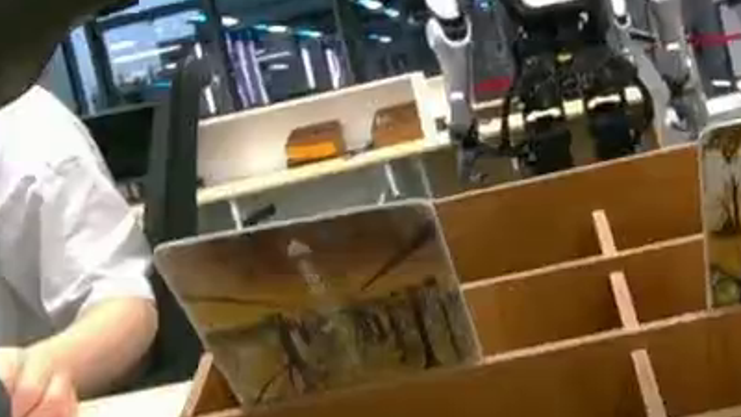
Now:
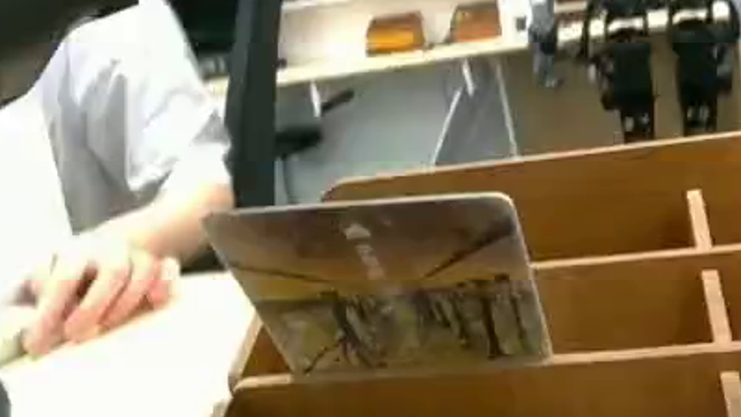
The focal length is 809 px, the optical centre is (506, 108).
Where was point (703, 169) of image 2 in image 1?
[604, 192]
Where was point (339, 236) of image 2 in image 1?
[281, 254]
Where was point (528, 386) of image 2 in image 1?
[462, 386]
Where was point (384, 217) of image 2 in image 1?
[321, 232]
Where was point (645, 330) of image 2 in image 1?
[566, 334]
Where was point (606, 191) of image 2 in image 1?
[522, 219]
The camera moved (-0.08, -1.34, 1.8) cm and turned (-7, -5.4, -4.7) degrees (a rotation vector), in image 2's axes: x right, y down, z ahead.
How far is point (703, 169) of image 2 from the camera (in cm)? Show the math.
Match in image 1: (604, 192)
Lens distortion: small
With the camera's turn undone = (604, 192) rotated by (7, 5.4, 4.7) degrees = (678, 104)
Shift in y = 104 - 169 = -65 px
Pixels from centre = 104 - 108 = -4 px
Depth = (focal length * move down - pixels from centre * move ahead) / shift = (809 * (-1.34) - (-4) * 1.8) / (-65) = (-1084.06 - (-7.2)) / (-65) = -1076.86 / (-65) = 16.6 cm
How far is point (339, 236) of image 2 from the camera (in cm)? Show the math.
Match in image 1: (281, 254)
Lens distortion: small
With the camera's turn undone = (281, 254) rotated by (7, 5.4, 4.7) degrees = (357, 137)
Shift in y = 137 - 236 = -99 px
Pixels from centre = 137 - 108 = 29 px
Depth = (focal length * move down - pixels from centre * move ahead) / shift = (809 * (-1.34) - 29 * 1.8) / (-99) = (-1084.06 - 52.2) / (-99) = -1136.26 / (-99) = 11.5 cm
